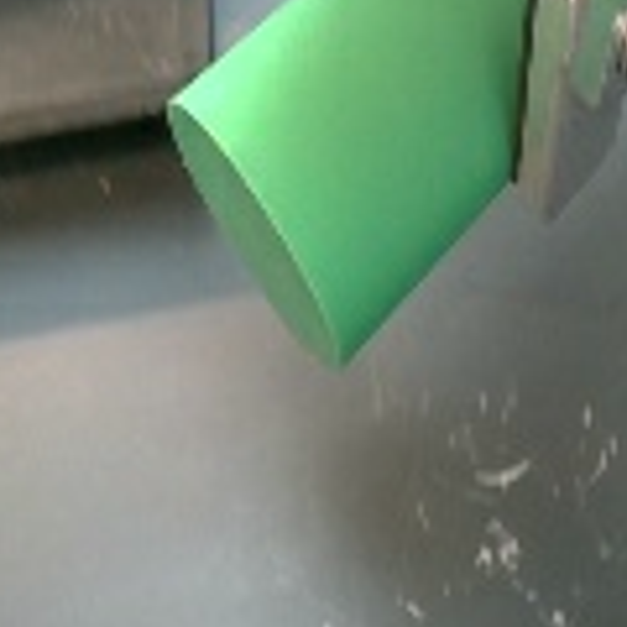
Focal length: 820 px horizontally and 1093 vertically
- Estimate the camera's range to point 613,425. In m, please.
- 0.211 m
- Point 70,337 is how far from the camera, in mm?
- 242 mm
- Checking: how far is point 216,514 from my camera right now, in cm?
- 21.8 cm
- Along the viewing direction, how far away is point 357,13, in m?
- 0.126 m
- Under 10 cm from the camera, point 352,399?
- nope
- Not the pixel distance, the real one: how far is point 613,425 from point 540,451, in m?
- 0.021 m
